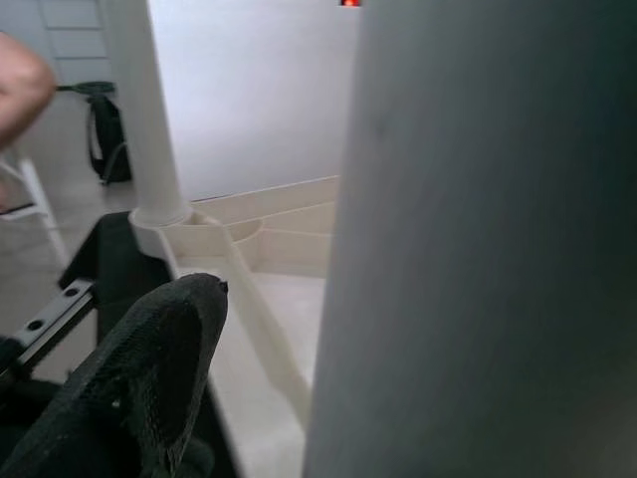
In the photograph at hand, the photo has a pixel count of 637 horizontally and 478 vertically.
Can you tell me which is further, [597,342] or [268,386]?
[268,386]

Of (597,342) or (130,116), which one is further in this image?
(130,116)

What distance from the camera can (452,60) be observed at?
0.224ft

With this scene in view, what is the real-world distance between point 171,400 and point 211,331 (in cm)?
1.8

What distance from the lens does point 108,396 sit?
60 mm

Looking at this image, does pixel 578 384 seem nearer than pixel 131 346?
Yes

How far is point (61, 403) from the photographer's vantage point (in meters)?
0.063

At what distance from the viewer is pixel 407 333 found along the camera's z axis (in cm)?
6.1

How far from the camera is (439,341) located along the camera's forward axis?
56 millimetres

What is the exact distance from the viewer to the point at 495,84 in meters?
0.063

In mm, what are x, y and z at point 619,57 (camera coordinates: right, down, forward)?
(51, -30, 69)

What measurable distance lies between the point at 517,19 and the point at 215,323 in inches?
3.32

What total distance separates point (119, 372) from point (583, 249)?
0.065 metres

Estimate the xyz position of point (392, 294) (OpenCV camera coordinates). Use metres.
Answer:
(0.011, 0.009, 0.063)

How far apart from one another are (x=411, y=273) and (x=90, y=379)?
0.174ft

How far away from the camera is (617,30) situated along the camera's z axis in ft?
0.232

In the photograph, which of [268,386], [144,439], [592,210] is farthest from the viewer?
[268,386]

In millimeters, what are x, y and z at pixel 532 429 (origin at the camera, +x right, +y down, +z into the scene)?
(26, 24, 49)

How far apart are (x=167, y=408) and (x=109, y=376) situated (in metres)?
0.011

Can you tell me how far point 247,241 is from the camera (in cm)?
34.4

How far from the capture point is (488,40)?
63mm

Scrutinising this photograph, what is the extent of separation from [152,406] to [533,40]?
0.097 metres

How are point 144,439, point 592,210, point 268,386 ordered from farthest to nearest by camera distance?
point 268,386, point 144,439, point 592,210
